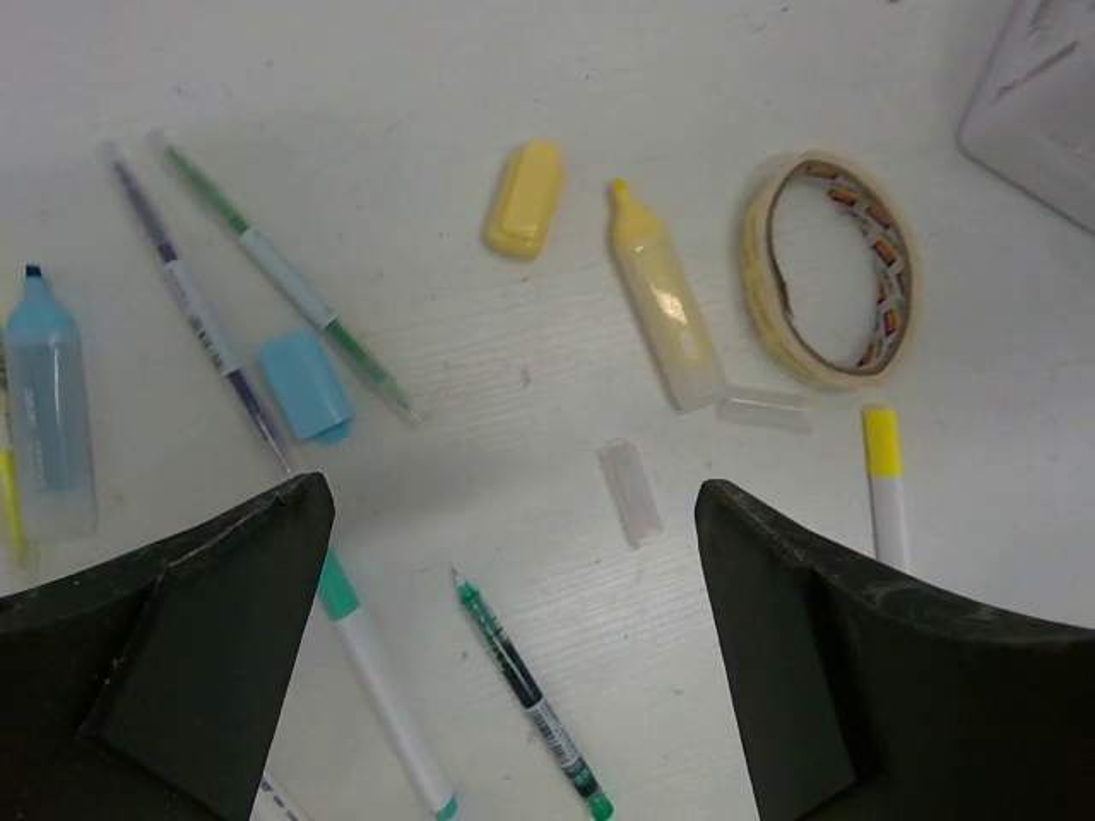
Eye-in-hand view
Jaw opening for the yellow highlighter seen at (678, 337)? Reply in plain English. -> The yellow highlighter seen at (678, 337) is approximately 0.023 m in width.
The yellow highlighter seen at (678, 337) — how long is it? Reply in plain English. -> At full length, the yellow highlighter seen at (678, 337) measures close to 0.102 m.
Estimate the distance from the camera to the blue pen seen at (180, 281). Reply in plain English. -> The camera sees the blue pen seen at (180, 281) at a depth of 0.258 m.
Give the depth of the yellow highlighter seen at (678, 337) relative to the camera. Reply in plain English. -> From the lens, the yellow highlighter seen at (678, 337) is about 0.282 m away.
